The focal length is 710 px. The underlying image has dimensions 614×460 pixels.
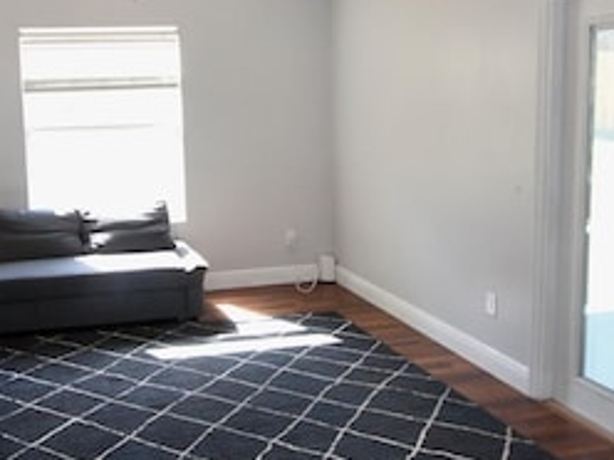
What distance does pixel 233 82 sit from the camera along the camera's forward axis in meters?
5.56

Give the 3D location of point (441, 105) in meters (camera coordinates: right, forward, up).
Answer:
(0.78, 4.39, 0.76)

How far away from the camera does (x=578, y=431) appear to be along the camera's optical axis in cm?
356

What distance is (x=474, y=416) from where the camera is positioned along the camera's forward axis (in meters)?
3.63

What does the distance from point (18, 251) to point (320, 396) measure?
248cm

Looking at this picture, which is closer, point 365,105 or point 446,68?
point 446,68

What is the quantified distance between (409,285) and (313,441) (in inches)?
74.1

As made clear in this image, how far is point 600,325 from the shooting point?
11.8 feet

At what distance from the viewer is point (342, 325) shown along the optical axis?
16.1ft

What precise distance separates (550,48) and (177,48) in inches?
115

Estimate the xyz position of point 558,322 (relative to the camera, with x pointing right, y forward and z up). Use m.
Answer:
(1.19, 3.75, -0.44)

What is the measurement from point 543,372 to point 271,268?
2607 mm

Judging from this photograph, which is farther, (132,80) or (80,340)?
(132,80)

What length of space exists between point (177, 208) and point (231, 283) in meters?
0.76

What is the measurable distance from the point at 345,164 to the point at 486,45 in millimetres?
1983

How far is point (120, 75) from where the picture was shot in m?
5.32

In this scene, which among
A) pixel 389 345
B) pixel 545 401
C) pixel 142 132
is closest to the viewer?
pixel 545 401

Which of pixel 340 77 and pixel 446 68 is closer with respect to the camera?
pixel 446 68

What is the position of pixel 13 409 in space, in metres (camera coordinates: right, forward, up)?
(-1.50, 3.47, -0.91)

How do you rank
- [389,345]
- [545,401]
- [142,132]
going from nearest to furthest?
[545,401]
[389,345]
[142,132]

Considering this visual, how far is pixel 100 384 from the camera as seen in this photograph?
3.82 m

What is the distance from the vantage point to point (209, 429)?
3.38 m

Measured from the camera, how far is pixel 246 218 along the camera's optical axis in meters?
5.80
